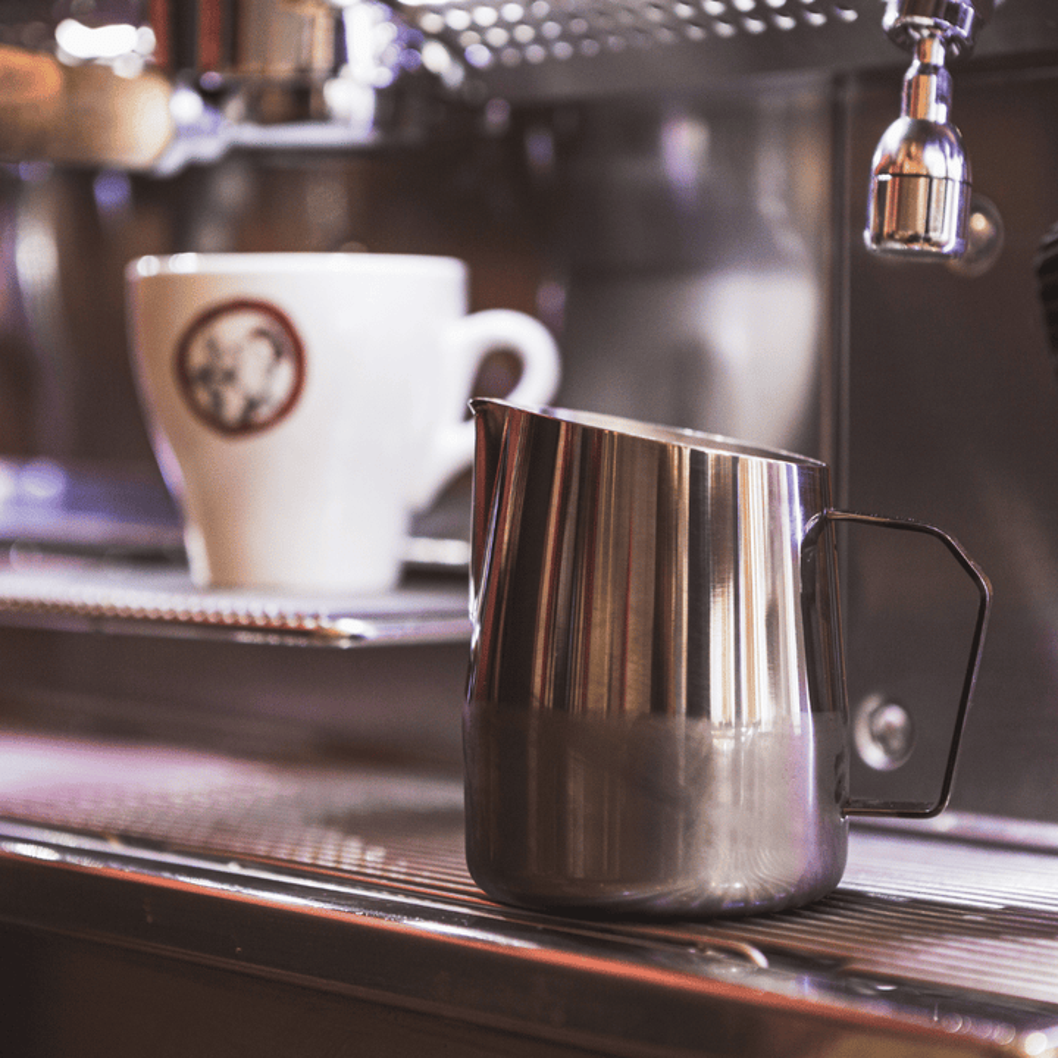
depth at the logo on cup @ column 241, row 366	643 mm
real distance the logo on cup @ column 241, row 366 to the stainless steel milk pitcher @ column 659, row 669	210 mm
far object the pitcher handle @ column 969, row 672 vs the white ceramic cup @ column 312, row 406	the white ceramic cup
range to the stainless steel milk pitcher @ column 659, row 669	480 mm
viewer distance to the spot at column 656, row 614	482 mm
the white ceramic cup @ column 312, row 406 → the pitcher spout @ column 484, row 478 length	141 mm
